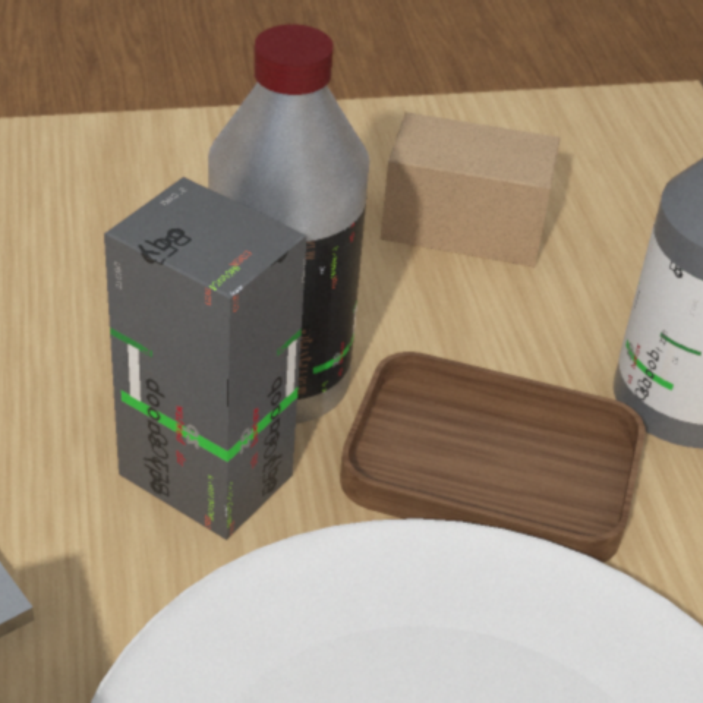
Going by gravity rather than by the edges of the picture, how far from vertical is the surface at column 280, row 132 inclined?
30°
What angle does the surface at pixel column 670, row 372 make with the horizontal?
90°
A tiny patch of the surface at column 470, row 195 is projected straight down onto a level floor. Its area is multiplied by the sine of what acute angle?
0°
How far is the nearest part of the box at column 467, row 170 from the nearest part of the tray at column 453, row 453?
9.5 cm
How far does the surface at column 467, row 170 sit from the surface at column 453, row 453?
15.2 cm
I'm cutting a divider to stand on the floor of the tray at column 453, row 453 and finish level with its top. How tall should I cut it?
1.3 cm
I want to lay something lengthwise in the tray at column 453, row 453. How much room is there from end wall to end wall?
11.4 cm
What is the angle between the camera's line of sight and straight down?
48°
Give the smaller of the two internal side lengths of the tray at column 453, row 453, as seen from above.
8.0 cm
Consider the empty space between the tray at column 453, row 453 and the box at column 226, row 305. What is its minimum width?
2.0 cm
